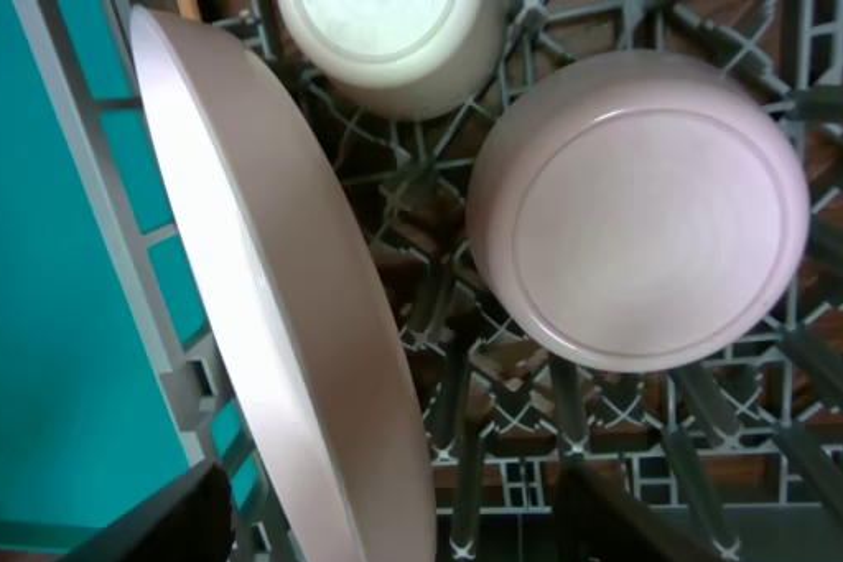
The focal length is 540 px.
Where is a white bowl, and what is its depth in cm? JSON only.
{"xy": [639, 205], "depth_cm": 16.7}
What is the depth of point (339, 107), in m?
0.25
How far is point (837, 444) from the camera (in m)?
0.26
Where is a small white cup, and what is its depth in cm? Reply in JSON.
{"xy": [405, 51], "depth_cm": 14.7}
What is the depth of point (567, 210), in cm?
17.1
